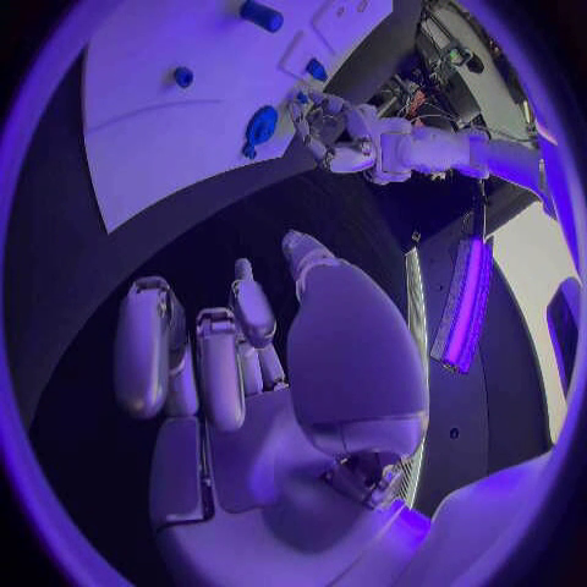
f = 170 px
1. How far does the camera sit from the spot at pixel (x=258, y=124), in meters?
0.20 m
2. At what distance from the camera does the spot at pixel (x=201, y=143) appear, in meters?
0.16 m
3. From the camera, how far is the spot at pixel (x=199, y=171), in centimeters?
20 cm
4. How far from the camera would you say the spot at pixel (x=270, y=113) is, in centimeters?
20 cm
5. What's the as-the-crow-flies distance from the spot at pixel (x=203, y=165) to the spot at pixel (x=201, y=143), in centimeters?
4 cm
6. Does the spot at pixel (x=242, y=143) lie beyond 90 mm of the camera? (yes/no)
Yes
